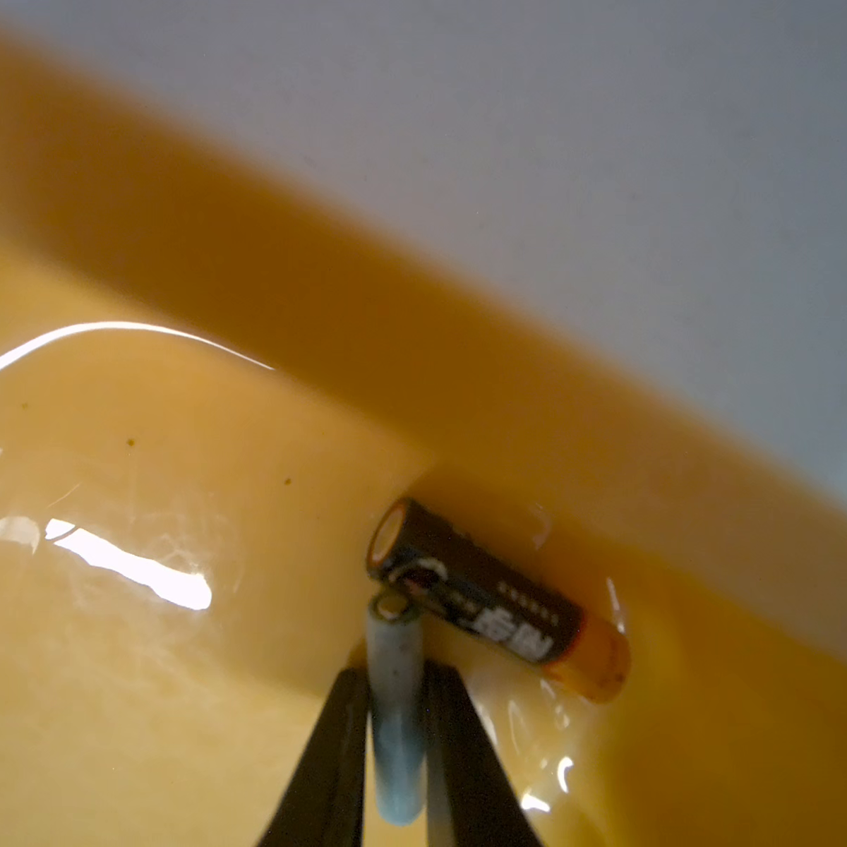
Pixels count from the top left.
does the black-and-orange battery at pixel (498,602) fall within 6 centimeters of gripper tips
Yes

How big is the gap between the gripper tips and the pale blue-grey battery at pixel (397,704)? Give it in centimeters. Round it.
1

